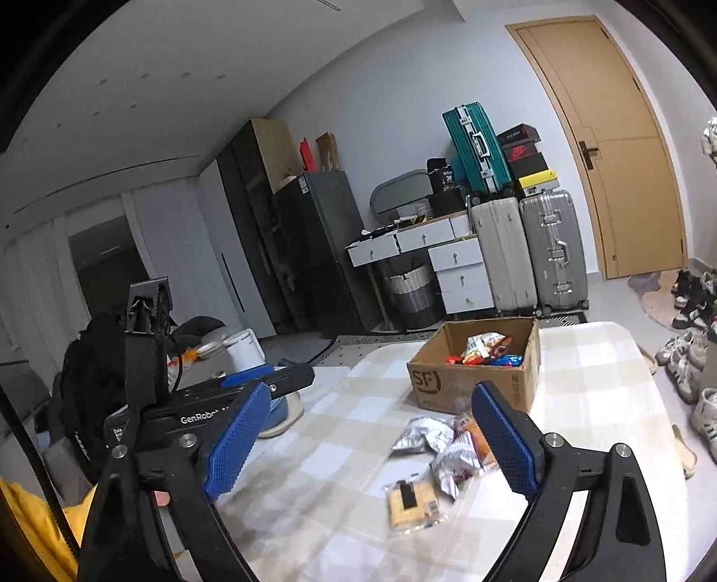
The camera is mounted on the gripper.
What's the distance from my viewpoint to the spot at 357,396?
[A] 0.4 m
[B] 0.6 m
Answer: [B] 0.6 m
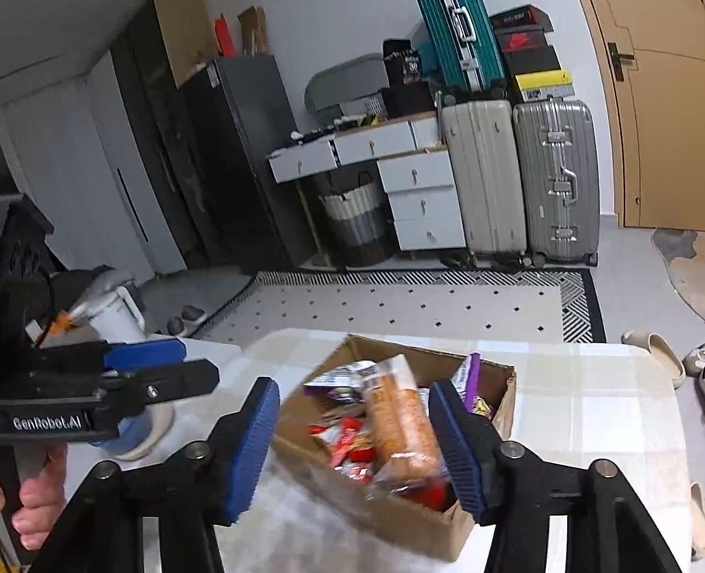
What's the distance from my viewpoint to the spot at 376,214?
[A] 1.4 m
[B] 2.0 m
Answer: [B] 2.0 m
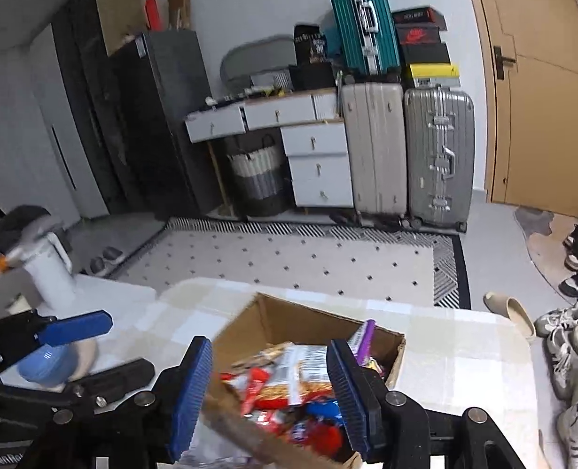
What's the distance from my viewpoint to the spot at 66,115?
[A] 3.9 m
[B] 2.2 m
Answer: [B] 2.2 m
